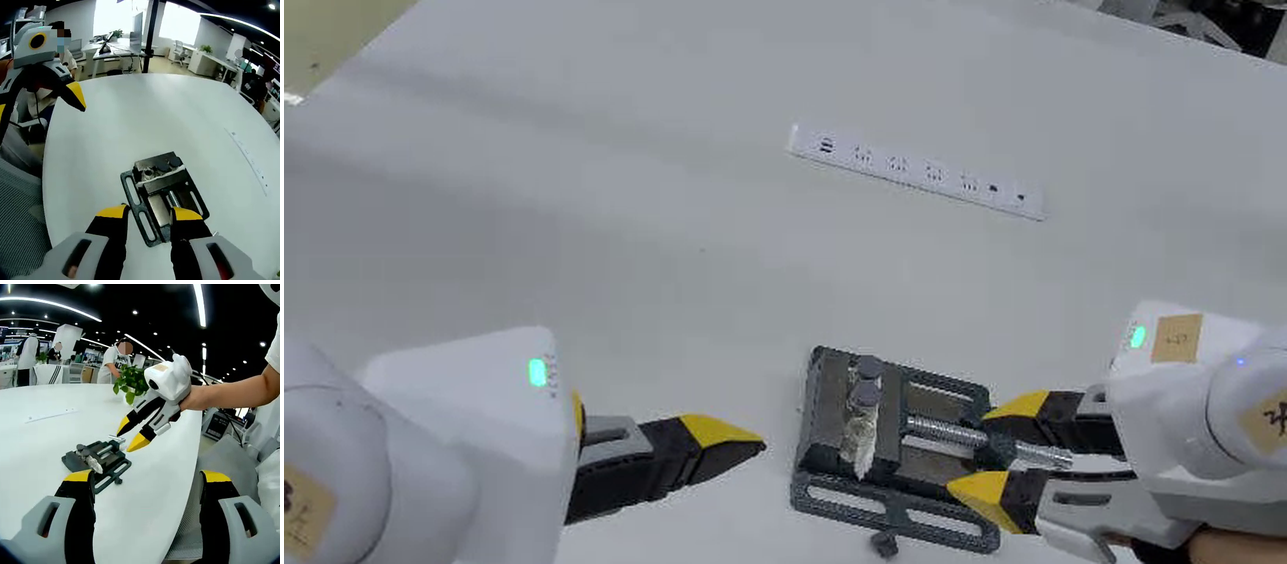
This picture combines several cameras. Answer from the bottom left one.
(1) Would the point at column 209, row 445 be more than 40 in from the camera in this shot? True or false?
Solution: true
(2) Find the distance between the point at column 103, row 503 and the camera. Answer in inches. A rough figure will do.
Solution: 8 in
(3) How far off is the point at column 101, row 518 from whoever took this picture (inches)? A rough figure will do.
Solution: 7 in
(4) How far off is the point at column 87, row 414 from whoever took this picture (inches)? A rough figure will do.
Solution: 22 in
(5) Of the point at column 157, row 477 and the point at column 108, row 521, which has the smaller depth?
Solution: the point at column 108, row 521
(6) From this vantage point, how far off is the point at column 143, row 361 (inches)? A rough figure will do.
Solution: 200 in
